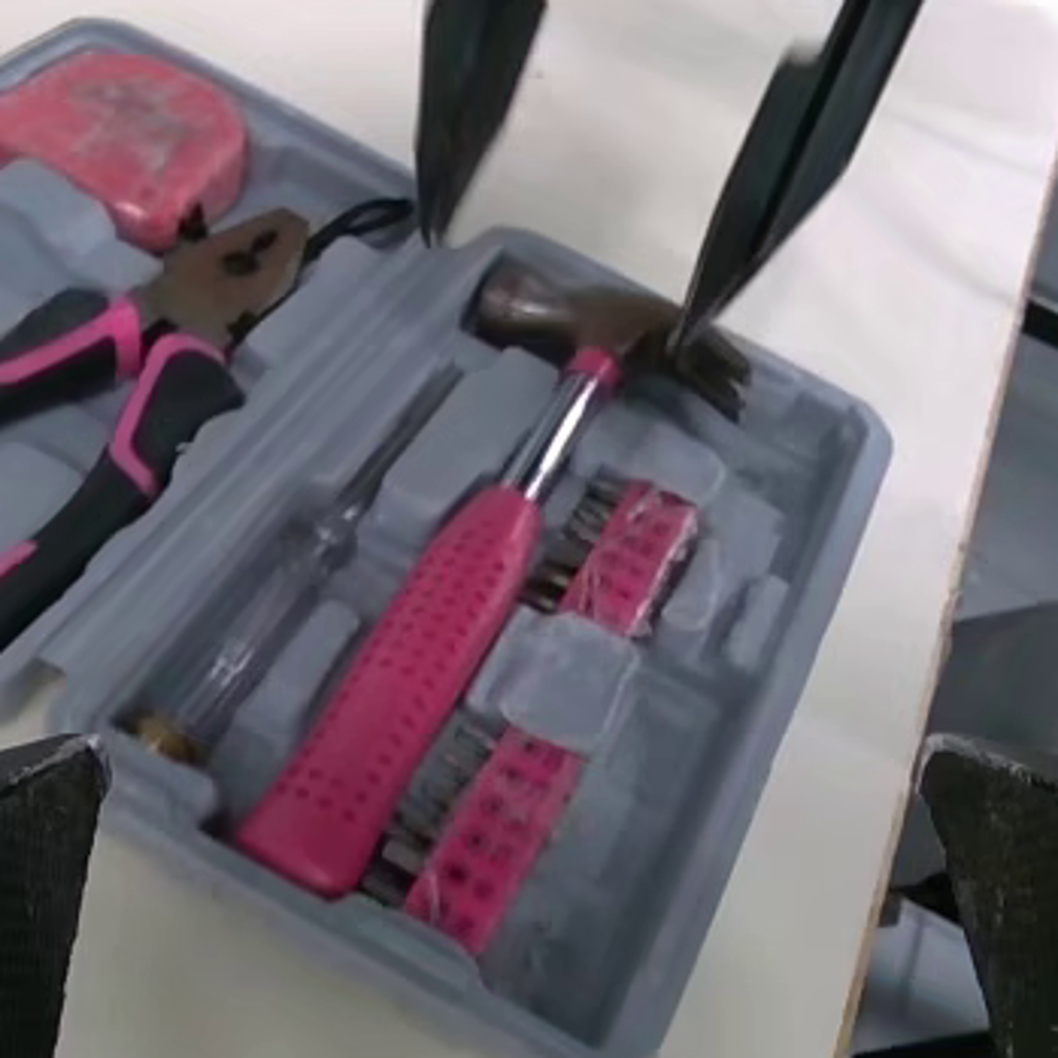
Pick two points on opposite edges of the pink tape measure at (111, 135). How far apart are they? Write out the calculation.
Actual size ≈ 6.3 cm
Edges: (10, 90), (240, 192)
Size in pixels = √((240 - 10)² + (192 - 90)²) = 252 px
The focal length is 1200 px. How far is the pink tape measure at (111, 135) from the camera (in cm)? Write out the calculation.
Distance = focal length × actual size / size in pixels = 1200 × 6.3 / 252 = 30.0 cm
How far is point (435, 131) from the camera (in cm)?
23.8
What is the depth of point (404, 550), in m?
0.26
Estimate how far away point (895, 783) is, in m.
0.26
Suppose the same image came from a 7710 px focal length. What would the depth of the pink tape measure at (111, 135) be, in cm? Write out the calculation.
Distance = focal length × actual size / size in pixels = 7710 × 6.3 / 252 = 192.8 cm
